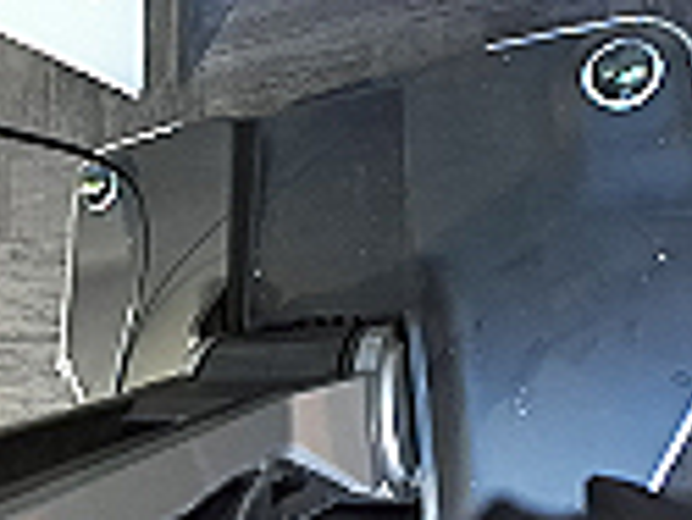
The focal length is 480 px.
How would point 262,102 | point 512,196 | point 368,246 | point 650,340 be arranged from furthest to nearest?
point 262,102 > point 368,246 > point 512,196 > point 650,340

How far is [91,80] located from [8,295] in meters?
0.477

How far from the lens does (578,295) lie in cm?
37.2

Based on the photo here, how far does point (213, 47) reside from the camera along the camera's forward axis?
858 mm

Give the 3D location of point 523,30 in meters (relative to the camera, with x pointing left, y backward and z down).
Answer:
(-0.249, -0.677, -0.322)

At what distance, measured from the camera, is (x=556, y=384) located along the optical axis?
0.366 meters

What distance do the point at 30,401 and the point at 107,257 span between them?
0.606 metres

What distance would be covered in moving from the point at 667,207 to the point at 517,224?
0.349 ft

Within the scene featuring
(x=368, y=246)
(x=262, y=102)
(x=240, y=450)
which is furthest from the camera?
(x=262, y=102)

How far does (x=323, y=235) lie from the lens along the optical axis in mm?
493

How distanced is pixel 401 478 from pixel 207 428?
0.195 metres

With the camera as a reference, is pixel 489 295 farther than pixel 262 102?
No

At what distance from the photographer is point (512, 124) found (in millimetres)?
413

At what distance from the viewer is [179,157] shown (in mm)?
543

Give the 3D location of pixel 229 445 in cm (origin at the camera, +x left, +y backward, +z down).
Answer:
(5.0, -20.6, 7.9)

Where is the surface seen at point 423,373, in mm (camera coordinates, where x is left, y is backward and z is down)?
(-60, -371, 87)

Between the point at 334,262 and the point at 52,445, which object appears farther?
the point at 334,262

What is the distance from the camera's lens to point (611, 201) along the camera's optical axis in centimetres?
37.4

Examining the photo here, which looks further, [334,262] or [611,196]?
[334,262]

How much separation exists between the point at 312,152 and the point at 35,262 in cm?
75.6

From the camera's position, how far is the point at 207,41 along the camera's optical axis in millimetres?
862

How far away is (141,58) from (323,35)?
12.35 inches

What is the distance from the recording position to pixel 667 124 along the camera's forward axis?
0.368 m
